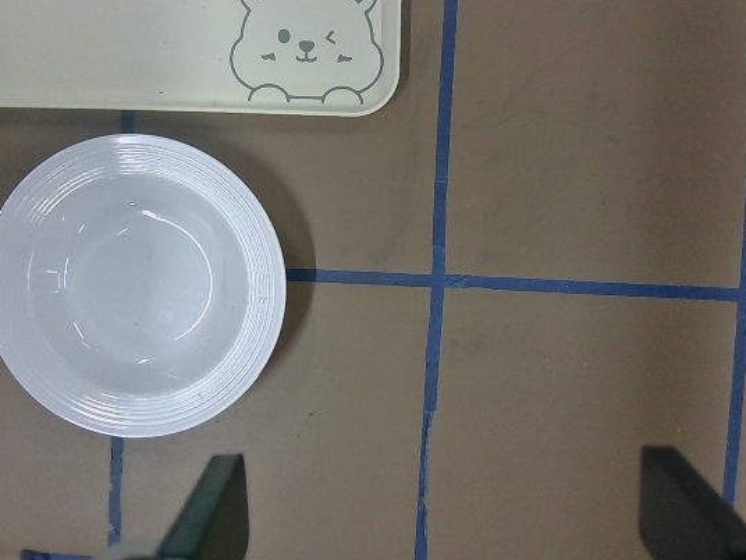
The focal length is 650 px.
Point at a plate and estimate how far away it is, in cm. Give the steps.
Location: (4, 287)
Opposite edges: (134, 134), (134, 438)
Apparent size = 438 - 134 = 304 px
Physical size: about 22.4 cm
Depth = focal length * physical size / apparent size = 650 * 22.4 / 304 = 47.9 cm
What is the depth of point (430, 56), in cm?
49.5
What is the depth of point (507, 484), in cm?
50.9
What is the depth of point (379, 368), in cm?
50.6
